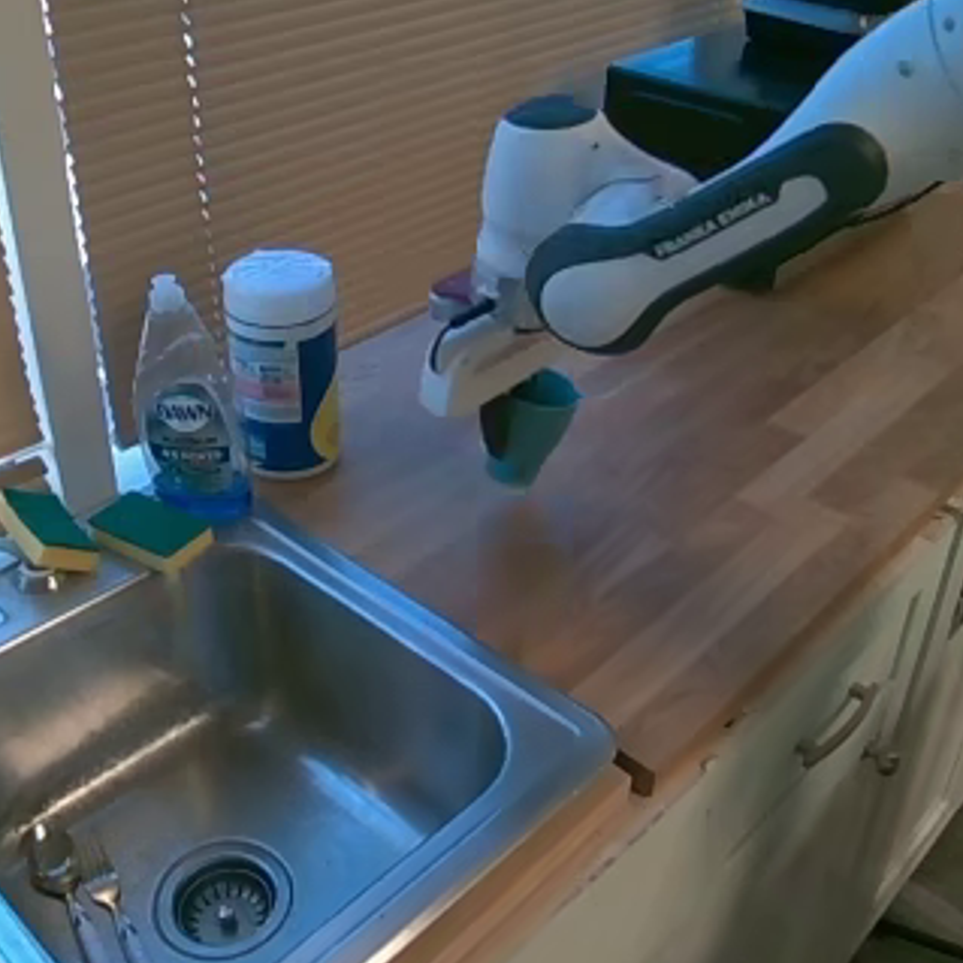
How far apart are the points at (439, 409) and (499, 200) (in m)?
0.181
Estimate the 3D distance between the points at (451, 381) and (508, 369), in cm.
7.4
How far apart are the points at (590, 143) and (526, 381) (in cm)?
25.9
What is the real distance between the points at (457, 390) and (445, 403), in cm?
1.4
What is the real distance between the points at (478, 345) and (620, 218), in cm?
17.8
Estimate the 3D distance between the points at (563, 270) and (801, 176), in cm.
16.7
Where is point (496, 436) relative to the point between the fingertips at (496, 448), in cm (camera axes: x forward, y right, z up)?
-2.7, -0.3, 1.2
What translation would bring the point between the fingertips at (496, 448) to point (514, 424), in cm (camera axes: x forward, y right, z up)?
-2.4, 1.4, 2.3
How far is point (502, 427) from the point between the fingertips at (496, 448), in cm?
4.2
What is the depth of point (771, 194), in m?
0.757
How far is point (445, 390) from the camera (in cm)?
98.9
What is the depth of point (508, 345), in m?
1.020
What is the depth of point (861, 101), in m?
0.736
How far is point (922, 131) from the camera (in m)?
0.729
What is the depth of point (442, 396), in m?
0.994
